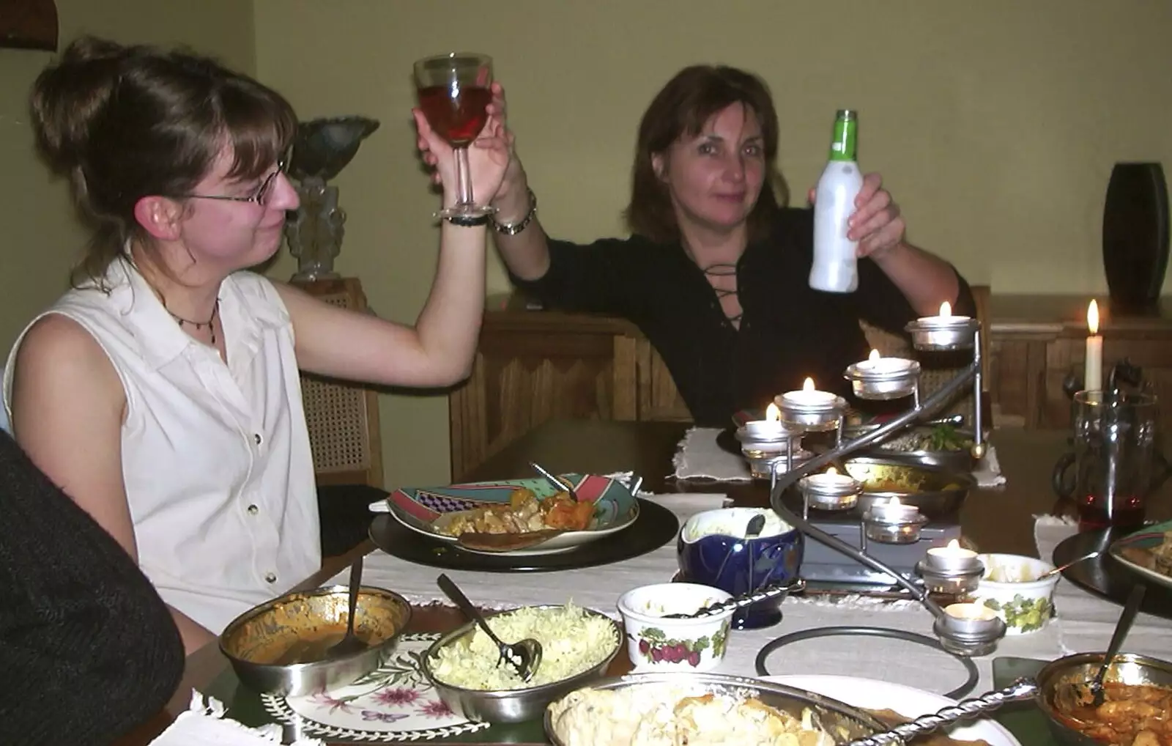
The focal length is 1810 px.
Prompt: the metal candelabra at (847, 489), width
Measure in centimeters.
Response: 20 centimeters.

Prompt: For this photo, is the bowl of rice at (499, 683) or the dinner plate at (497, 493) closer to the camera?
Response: The bowl of rice.

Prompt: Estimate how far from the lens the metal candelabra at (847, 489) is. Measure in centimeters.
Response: 172 centimeters.

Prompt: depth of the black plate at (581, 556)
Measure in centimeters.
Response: 188 centimeters.

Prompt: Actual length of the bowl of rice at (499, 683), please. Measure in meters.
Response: 0.17 meters.

